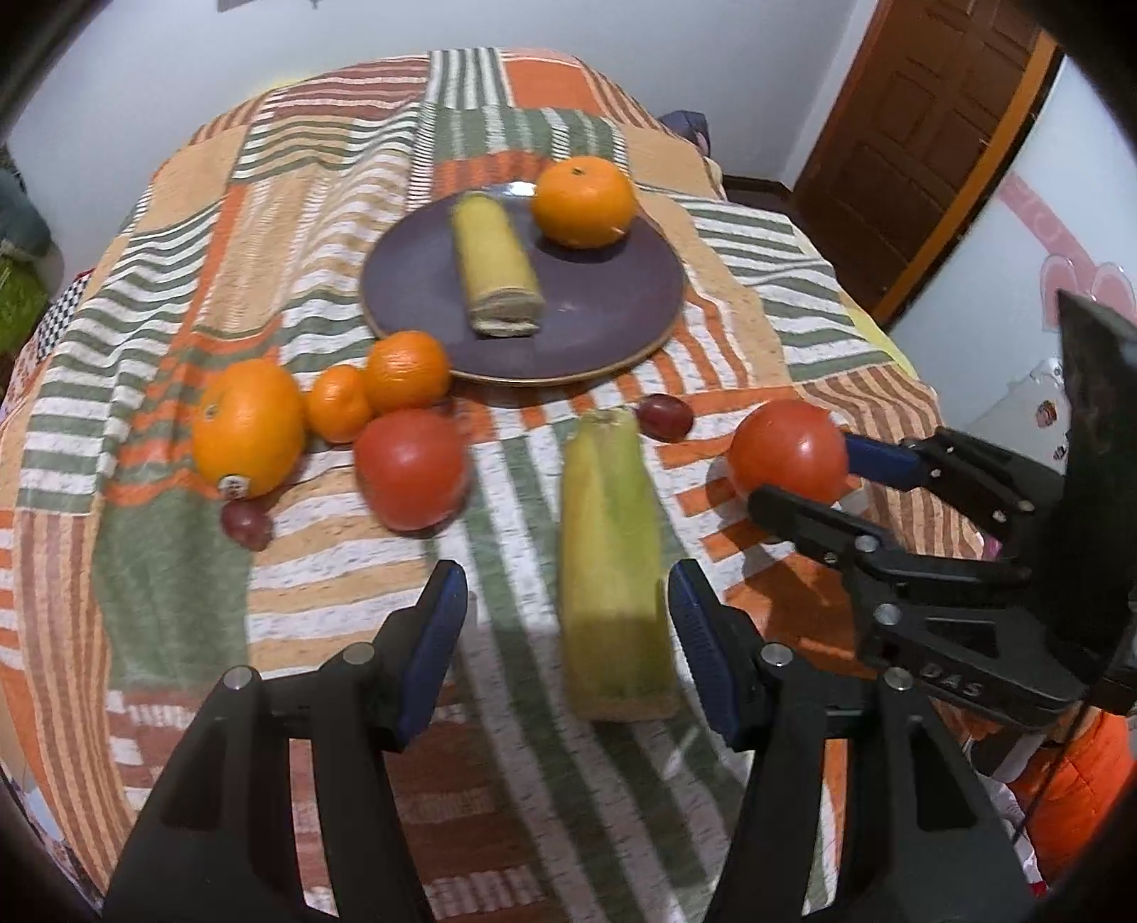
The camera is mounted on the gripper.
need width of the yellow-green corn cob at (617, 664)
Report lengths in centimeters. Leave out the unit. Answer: 3.4
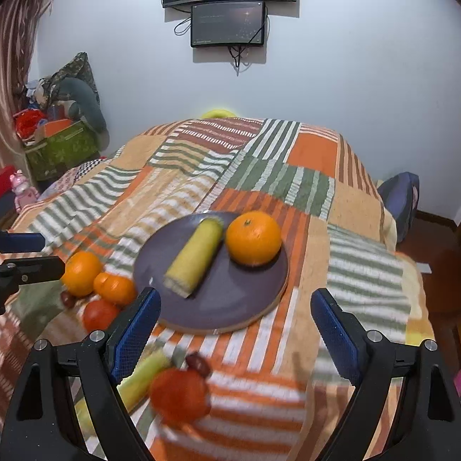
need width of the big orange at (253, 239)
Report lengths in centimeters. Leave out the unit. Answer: 6.5
